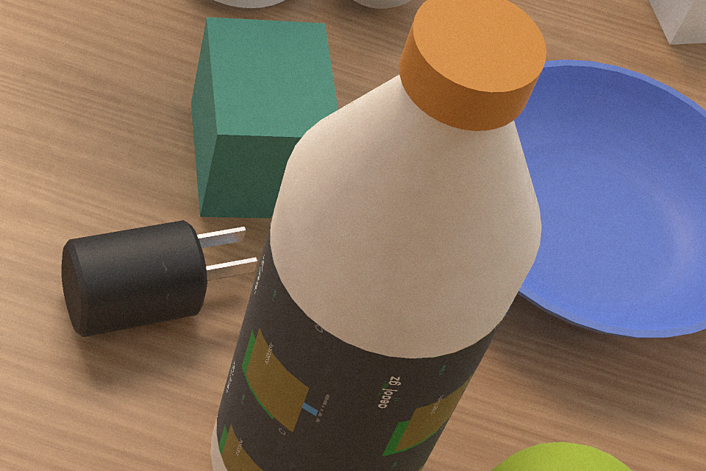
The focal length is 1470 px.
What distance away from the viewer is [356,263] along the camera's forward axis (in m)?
0.344

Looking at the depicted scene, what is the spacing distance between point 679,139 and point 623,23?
79 millimetres

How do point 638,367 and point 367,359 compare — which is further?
point 638,367

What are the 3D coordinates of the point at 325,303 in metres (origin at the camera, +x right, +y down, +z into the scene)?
(-0.007, 0.016, 0.356)

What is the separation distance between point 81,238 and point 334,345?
136 mm

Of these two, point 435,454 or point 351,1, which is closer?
point 435,454

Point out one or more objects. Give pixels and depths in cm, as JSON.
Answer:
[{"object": "bowl", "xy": [616, 201], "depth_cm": 56.1}, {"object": "bottle", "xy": [390, 256], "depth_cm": 34.1}]

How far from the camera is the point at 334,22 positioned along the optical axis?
59.1 cm

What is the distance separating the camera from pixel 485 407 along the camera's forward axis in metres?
0.500

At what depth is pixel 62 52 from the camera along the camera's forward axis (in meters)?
0.552

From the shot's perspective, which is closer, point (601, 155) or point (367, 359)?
point (367, 359)

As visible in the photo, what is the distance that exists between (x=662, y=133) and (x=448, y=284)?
0.824 feet

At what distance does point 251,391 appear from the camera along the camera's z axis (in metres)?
0.411

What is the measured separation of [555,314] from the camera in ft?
1.629

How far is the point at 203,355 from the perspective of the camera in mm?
489

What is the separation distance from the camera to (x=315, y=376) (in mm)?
379

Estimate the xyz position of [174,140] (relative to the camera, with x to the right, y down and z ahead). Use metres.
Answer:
(-0.065, -0.035, 0.539)

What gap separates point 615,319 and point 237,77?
15.8cm
